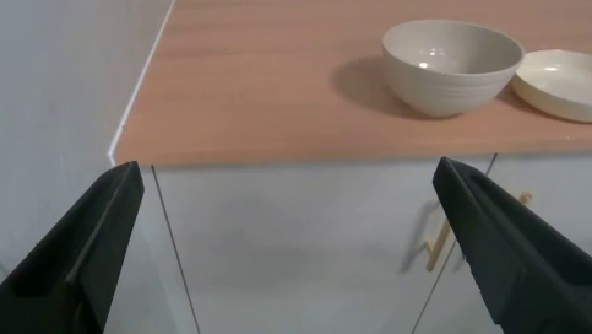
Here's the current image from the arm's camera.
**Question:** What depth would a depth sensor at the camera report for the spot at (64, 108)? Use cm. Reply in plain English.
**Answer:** Approximately 29.6 cm.

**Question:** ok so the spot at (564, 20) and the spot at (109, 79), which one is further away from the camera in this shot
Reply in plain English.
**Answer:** Looks like the spot at (564, 20).

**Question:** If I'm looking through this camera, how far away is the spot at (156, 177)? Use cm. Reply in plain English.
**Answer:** It's about 42.4 cm away.

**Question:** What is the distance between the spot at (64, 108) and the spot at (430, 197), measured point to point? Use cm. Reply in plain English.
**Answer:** I get 40.6 cm.

